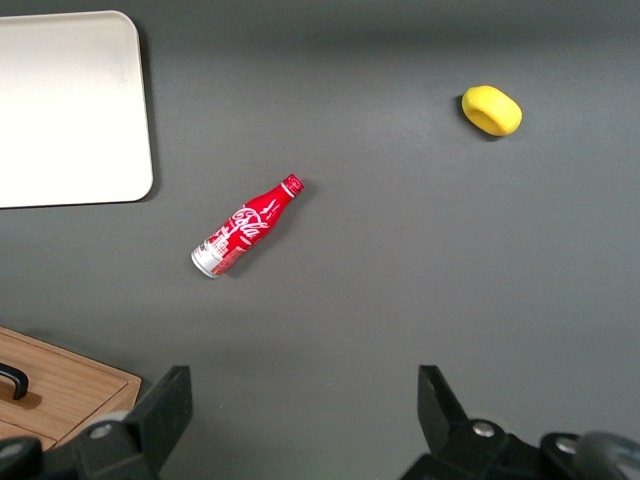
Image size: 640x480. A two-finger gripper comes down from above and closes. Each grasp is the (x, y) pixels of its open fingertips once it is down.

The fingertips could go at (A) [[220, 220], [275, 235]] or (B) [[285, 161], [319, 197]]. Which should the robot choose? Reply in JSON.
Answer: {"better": "A", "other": "off_balance"}

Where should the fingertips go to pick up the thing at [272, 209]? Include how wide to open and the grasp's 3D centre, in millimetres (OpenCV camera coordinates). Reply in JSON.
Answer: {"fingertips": [[234, 206], [268, 242]], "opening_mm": 71, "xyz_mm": [-105, -23, 555]}

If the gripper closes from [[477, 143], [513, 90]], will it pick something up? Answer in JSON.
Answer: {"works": true}

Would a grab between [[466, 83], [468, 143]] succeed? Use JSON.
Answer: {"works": false, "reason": "slips"}

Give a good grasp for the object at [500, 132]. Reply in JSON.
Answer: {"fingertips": [[468, 130], [507, 92]]}

